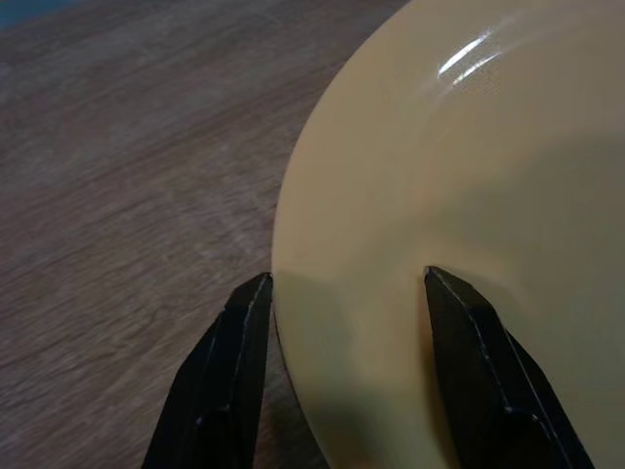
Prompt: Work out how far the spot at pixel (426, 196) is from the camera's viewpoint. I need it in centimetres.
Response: Around 11.8 cm.

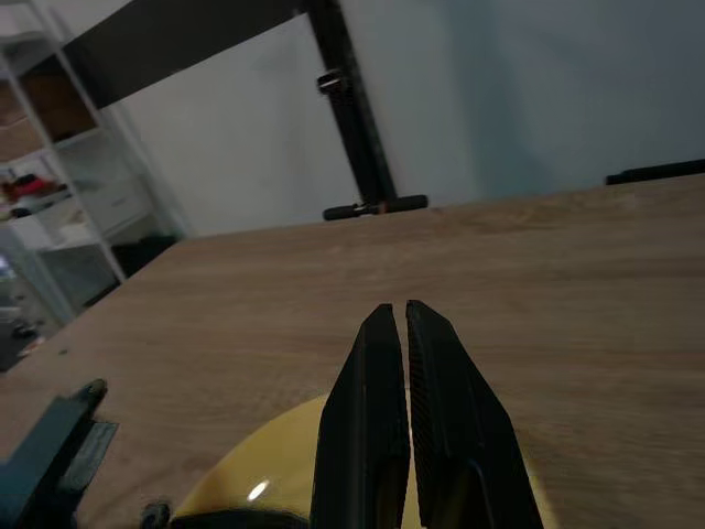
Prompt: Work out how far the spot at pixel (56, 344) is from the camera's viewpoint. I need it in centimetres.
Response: Around 55.9 cm.

